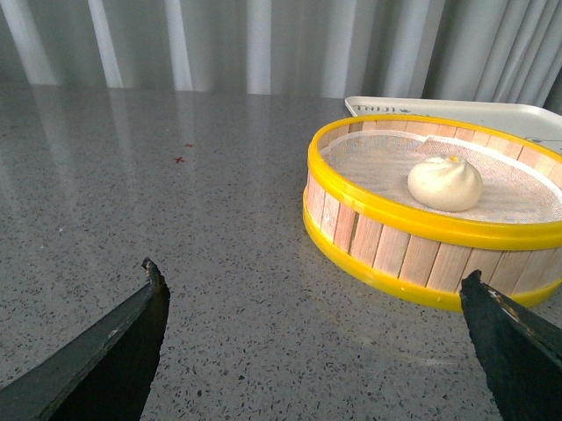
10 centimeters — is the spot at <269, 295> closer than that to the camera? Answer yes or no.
no
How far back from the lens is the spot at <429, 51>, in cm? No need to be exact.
approximately 67 centimeters
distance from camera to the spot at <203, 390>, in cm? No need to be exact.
approximately 18 centimeters
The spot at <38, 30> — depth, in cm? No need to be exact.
approximately 64 centimeters
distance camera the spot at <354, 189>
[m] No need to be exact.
approximately 0.23 meters
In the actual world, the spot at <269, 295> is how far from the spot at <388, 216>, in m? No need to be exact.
approximately 0.09 meters
